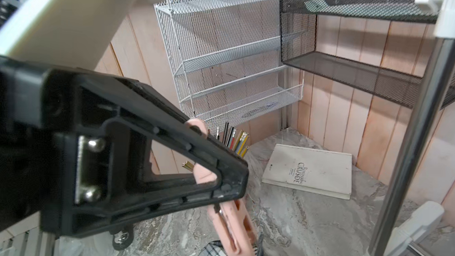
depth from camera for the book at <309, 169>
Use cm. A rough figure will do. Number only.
61

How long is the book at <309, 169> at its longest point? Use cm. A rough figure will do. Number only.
22

